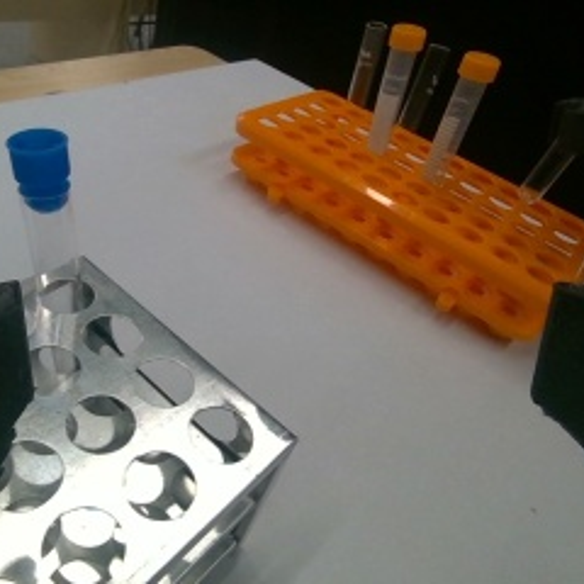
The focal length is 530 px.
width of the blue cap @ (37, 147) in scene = 0.015 meters
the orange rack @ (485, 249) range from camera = 0.308 meters
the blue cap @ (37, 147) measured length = 0.022 meters
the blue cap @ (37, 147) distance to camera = 0.143 meters
